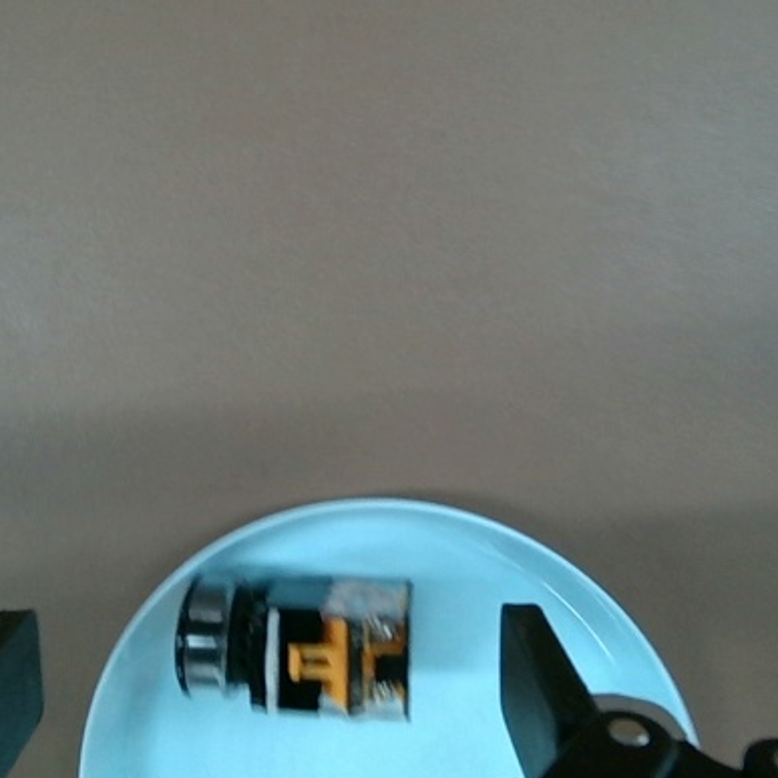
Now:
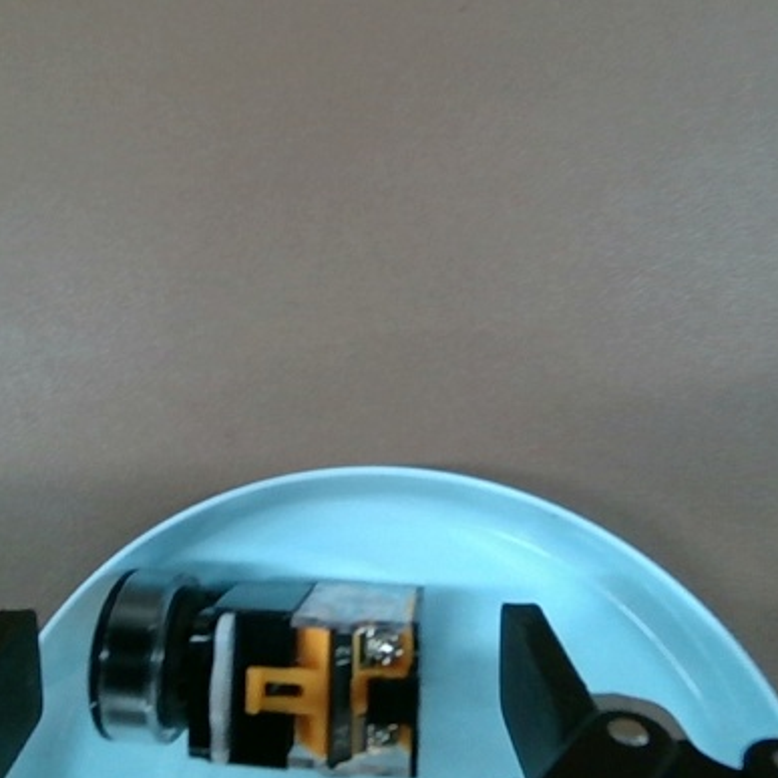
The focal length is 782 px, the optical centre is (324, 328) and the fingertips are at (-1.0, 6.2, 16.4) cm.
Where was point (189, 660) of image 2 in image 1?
[248, 641]
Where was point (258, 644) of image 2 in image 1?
[295, 629]
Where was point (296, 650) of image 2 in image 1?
[324, 634]
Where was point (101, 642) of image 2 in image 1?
[184, 628]
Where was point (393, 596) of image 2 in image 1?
[389, 591]
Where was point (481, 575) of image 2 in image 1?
[452, 571]
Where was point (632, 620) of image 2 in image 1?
[567, 606]
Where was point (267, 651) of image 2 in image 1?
[302, 633]
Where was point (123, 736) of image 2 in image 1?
[200, 695]
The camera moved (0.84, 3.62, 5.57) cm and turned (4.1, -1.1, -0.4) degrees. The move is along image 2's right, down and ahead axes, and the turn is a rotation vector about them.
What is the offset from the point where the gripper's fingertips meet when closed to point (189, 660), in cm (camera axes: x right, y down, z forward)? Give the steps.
Match in image 1: (248, 641)
Lens distortion: small
Without the rotation = (248, 641) rotated by (-4.1, 1.1, 0.4) degrees = (258, 707)
Parallax in x = 258 - 189 = 69 px
Pixels from centre = 258 - 324 = -66 px
Depth = (focal length * move right - pixels from centre * move ahead) / parallax = (782 * 0.84 - (-66) * 5.57) / 69 = (656.88 - (-367.62)) / 69 = 1024.5 / 69 = 14.8 cm
Right of the camera = (x - centre x) * depth / focal length = (189 - 324) * 14.8 / 782 = -2.6 cm
Down from the camera = (y - centre y) * depth / focal length = (660 - 328) * 14.8 / 782 = 6.3 cm
From the fingertips = (right, down, depth) - fingertips = (-2.6, 6.3, 14.8) - (-1.0, 6.2, 16.4) = (-1.6, 0.1, -1.6) cm
Between the fingers? yes
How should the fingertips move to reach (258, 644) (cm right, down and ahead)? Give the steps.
Match in image 1: (295, 629)
Lens distortion: small
Without the rotation = (295, 629) rotated by (-4.1, 1.1, 0.4) degrees = (307, 695)
Parallax in y = 695 - 644 = 51 px
Pixels from centre = 695 - 328 = 367 px
Depth = (focal length * move down - pixels from centre * move ahead) / parallax = (782 * 3.62 - 367 * 5.57) / 51 = (2830.84 - 2044.19) / 51 = 786.65 / 51 = 15.4 cm
Right of the camera = (x - centre x) * depth / focal length = (258 - 324) * 15.4 / 782 = -1.3 cm
Down from the camera = (y - centre y) * depth / focal length = (644 - 328) * 15.4 / 782 = 6.2 cm
From the fingertips = (right, down, depth) - fingertips = (-1.3, 6.2, 15.4) - (-1.0, 6.2, 16.4) = (-0.3, 0.0, -1.0) cm
Between the fingers? yes
